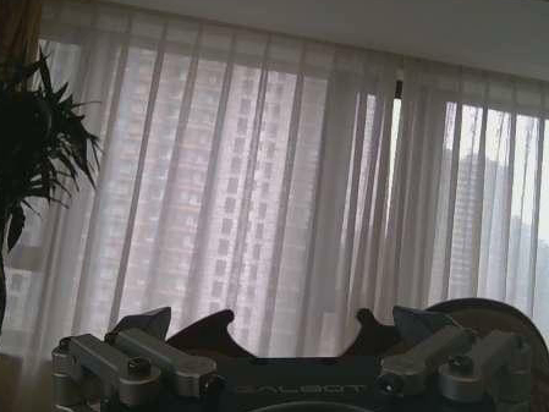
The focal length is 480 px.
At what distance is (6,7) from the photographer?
232.3 cm

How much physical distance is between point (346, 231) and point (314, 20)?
106.8 centimetres

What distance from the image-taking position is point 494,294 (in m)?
2.58

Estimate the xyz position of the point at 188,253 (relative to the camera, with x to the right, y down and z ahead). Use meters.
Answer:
(-0.432, 0.241, 2.427)

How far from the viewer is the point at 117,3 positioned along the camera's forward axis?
94.39 inches

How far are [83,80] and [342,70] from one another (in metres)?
1.39

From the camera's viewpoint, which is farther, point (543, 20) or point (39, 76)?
point (39, 76)

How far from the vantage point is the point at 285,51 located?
2625 millimetres

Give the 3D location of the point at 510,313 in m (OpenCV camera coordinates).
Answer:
(0.932, 0.426, 1.928)

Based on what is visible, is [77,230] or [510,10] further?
[77,230]

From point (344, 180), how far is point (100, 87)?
4.489 ft

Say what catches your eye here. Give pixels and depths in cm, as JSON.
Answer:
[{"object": "sheer curtains", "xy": [355, 199], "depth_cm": 258.3}]

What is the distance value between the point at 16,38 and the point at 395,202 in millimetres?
2100

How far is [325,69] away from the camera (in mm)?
2647

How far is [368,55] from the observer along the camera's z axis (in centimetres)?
269.2

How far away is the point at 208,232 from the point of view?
8.045ft

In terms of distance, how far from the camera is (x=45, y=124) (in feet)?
5.04

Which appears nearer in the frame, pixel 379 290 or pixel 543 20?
pixel 543 20
